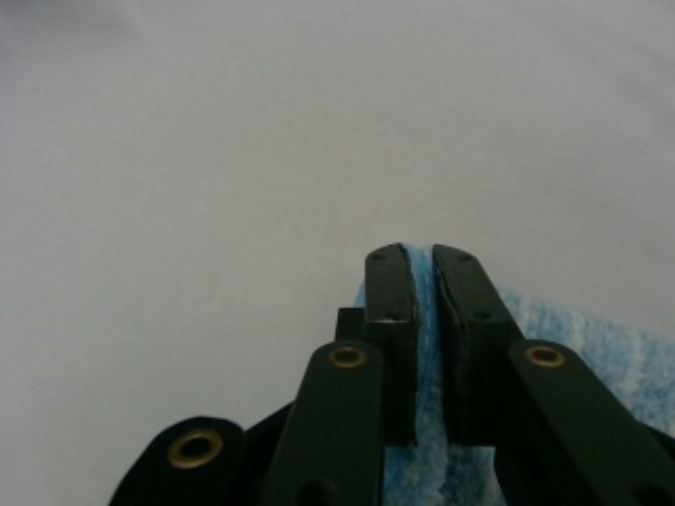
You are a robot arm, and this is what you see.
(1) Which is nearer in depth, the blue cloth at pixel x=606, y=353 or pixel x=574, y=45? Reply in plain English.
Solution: I'd say the blue cloth at pixel x=606, y=353.
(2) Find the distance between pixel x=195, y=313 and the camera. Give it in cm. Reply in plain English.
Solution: About 15.4 centimetres.
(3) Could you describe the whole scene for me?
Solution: A black gripper with brass-coloured rings at its joints reaches in from the bottom of the view. Its jaws are closed around a blue and white piece of fabric. Behind it is a plain, pale greyish surface with little else on it.
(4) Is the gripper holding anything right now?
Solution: Yes, it is pinching a piece of blue fabric between its jaws.
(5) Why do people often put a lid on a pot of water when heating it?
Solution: To make it boil faster
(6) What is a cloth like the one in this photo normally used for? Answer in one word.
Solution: Cleaning
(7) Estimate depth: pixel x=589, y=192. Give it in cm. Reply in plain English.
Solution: 16.1 centimetres or so.
